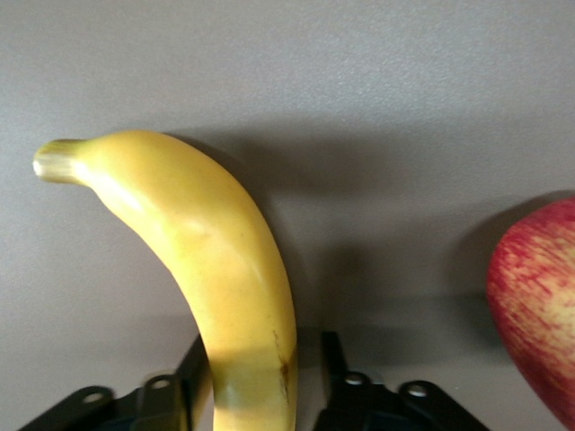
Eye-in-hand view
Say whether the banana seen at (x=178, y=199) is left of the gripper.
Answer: yes
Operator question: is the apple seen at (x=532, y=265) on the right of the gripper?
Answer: yes
